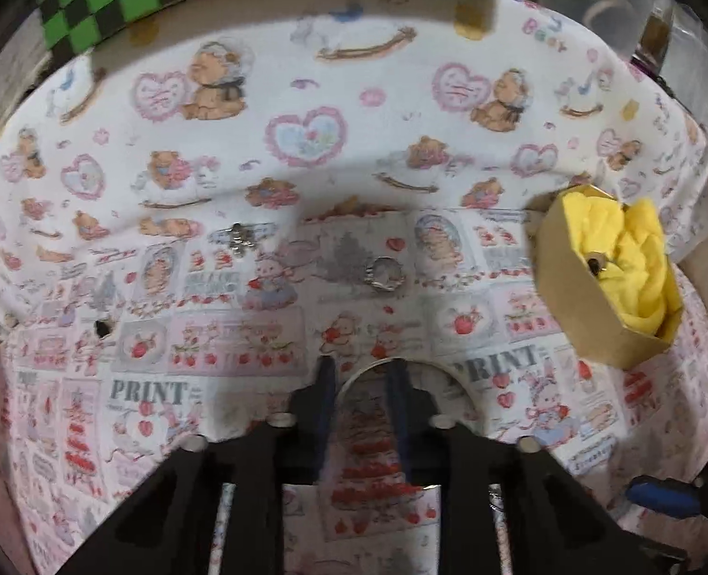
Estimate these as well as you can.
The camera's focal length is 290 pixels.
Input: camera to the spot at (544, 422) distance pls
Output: about 10.9 centimeters
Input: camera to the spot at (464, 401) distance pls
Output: about 11.9 centimeters
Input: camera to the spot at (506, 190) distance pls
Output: about 16.5 centimeters
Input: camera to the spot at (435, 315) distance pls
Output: about 14.2 centimeters
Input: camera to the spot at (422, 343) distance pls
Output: about 13.4 centimeters
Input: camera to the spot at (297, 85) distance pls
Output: about 9.7 centimeters
